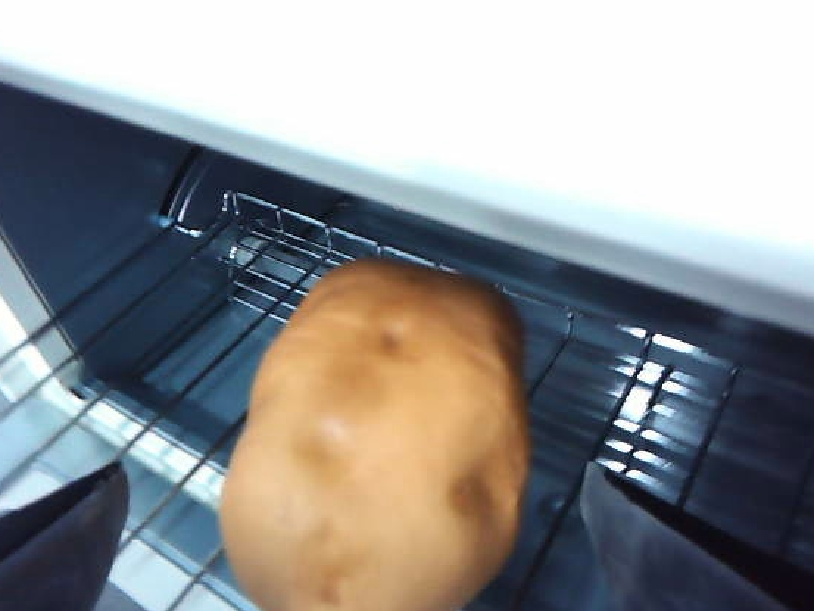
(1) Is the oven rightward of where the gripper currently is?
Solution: Yes.
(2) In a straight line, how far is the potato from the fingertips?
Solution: Around 1.7 cm.
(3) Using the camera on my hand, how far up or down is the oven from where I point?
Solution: 6.8 cm up.
